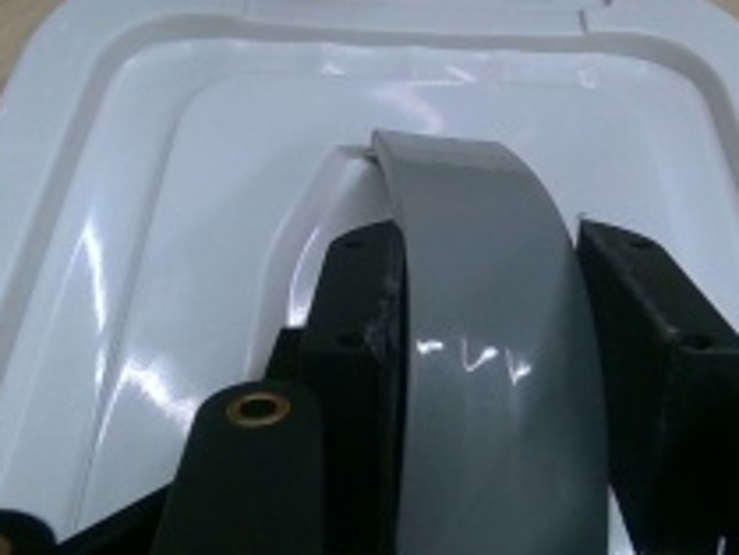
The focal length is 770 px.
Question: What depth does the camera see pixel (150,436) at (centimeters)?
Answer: 13.9

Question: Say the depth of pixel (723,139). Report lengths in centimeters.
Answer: 16.0

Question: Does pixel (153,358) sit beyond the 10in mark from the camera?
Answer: no

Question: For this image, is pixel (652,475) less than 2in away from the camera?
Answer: no

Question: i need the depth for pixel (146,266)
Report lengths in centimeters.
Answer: 15.5

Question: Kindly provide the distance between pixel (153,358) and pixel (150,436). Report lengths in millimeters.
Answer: 14

